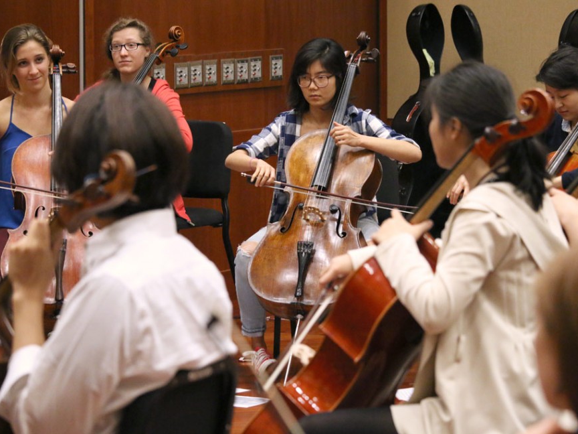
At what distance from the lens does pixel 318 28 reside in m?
9.57

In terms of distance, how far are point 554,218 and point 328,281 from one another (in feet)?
1.54

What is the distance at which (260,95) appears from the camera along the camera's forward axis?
905cm

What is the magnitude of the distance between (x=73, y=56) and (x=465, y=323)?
15.4 feet

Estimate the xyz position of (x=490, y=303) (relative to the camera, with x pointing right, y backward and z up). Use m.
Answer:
(0.35, -3.12, -0.15)

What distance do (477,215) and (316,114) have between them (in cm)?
326

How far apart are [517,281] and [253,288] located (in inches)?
105

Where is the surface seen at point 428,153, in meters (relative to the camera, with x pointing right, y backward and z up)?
(0.65, -8.27, 0.29)

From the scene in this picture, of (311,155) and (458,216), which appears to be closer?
(458,216)

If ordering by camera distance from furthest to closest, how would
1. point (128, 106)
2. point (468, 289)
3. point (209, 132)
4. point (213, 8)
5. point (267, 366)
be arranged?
point (213, 8) → point (209, 132) → point (267, 366) → point (468, 289) → point (128, 106)

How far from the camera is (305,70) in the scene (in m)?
6.13

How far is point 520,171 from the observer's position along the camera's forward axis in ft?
10.7

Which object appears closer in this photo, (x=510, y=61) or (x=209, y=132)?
(x=209, y=132)

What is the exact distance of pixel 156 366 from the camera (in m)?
2.34

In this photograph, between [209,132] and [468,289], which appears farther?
[209,132]

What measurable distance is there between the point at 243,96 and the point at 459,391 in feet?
19.4

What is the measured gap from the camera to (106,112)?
97.4 inches

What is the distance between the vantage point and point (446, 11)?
9.93 metres

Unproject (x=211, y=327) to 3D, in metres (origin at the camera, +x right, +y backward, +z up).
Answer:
(-0.11, -2.50, -0.16)

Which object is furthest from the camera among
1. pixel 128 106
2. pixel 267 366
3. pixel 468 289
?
pixel 267 366

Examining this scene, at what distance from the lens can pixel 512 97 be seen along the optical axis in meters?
3.39

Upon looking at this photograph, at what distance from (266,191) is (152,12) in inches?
57.1

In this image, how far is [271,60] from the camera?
9064mm
